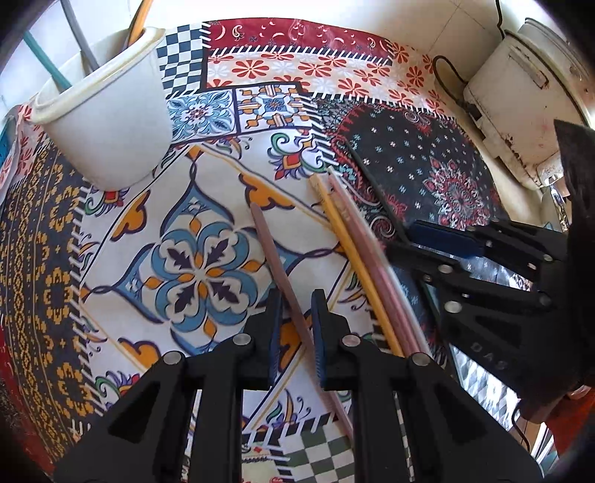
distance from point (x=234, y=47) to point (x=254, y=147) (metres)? about 0.173 metres
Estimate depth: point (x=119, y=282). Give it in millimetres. about 109 millimetres
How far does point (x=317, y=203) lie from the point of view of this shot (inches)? about 6.0 inches
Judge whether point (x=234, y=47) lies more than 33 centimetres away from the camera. no
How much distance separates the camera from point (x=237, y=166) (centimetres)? about 15.0 centimetres
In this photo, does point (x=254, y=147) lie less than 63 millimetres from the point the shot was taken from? no
